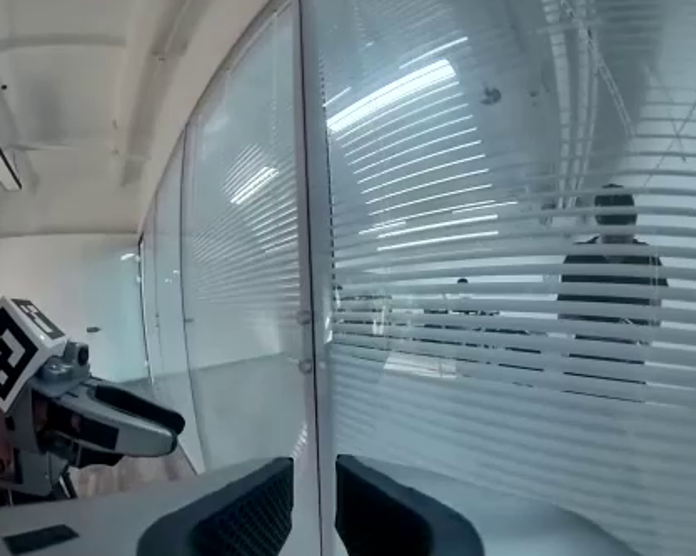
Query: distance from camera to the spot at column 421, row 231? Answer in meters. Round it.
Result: 0.42 meters
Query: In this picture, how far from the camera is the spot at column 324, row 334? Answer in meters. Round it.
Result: 0.53 meters
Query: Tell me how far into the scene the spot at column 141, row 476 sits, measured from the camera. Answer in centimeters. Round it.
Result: 119 centimeters
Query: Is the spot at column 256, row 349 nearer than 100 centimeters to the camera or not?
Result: Yes
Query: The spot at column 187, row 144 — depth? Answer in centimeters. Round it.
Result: 139 centimeters
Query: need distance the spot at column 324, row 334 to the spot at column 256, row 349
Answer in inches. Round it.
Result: 12 inches
